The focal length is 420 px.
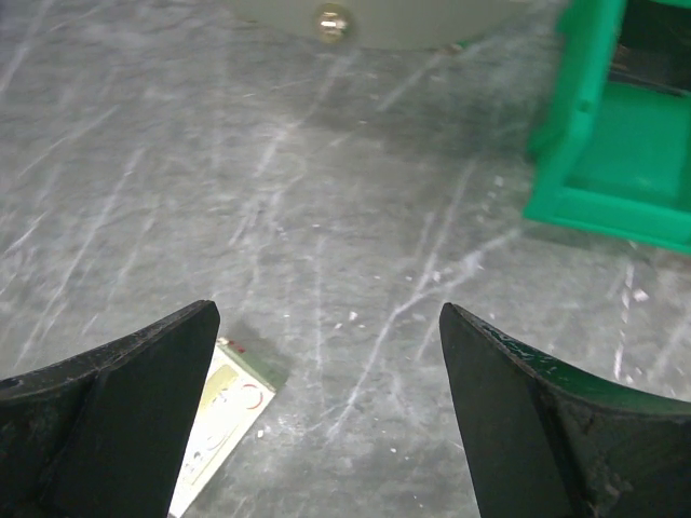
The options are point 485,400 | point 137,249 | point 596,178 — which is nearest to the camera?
point 485,400

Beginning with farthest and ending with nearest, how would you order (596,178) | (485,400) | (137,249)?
(137,249), (596,178), (485,400)

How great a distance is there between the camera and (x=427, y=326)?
1.010ft

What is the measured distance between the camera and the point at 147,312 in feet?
1.06

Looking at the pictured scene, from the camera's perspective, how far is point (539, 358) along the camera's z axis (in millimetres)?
98

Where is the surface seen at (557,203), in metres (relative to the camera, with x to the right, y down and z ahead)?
(0.134, -0.037, 0.264)

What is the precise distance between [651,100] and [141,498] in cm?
37.7

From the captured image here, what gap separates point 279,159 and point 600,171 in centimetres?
23.4

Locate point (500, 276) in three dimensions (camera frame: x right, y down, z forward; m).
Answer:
(0.113, 0.011, 0.306)

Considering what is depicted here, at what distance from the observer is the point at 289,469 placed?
0.31 meters

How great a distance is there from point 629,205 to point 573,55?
0.10m

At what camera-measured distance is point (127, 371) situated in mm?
94

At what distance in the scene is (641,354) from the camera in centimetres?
29.8

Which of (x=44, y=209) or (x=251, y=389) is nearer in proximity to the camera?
(x=251, y=389)

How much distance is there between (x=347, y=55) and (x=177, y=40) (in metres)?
0.13

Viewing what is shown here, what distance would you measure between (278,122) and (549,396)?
0.29m

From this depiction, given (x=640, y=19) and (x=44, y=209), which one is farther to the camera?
(x=44, y=209)

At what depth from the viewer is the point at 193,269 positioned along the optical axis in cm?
32.0

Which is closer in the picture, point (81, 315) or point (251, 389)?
point (251, 389)

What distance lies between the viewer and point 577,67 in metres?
0.25

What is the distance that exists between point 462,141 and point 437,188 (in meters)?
0.04

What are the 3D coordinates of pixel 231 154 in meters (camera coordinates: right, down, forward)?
(-0.086, -0.081, 0.320)

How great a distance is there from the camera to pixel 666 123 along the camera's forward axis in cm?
29.9
